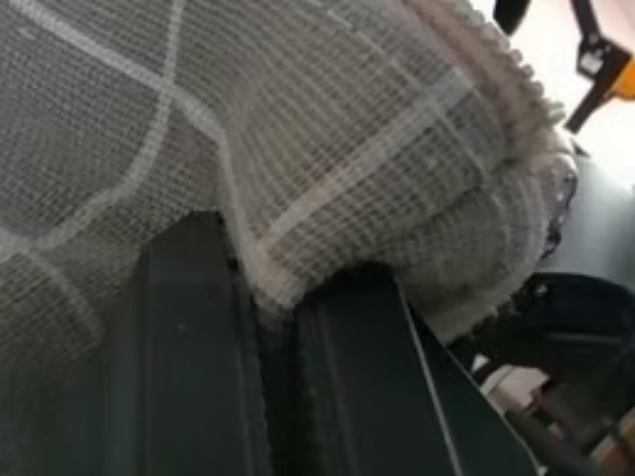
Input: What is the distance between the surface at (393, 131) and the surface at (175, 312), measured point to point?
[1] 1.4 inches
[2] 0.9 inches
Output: [2] 0.9 inches
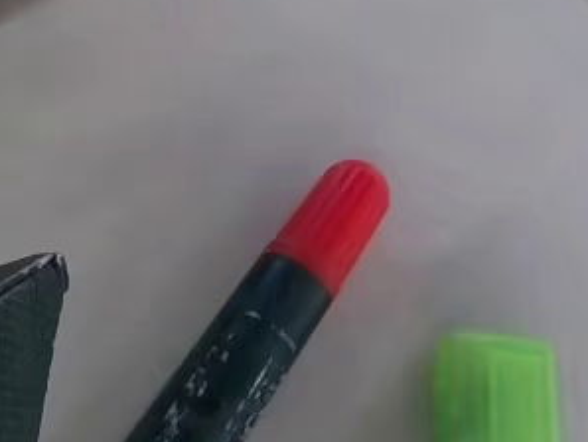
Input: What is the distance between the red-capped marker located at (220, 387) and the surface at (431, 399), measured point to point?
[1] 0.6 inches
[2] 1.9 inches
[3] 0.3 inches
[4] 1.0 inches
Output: [2] 1.9 inches
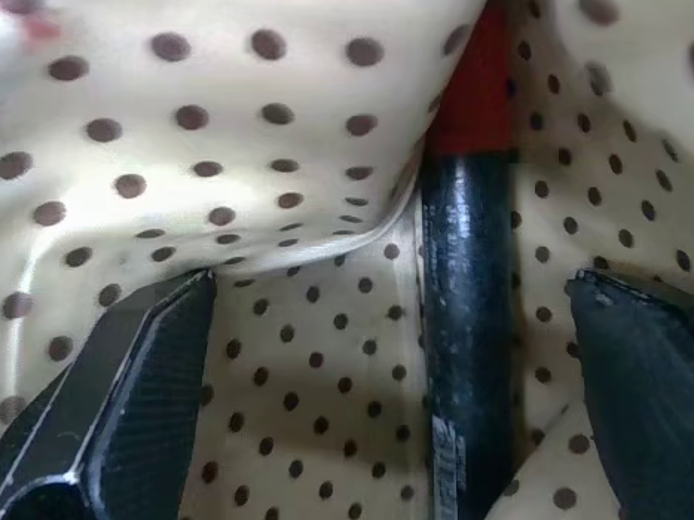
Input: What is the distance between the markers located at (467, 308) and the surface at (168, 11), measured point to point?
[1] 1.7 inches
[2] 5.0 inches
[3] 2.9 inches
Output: [3] 2.9 inches
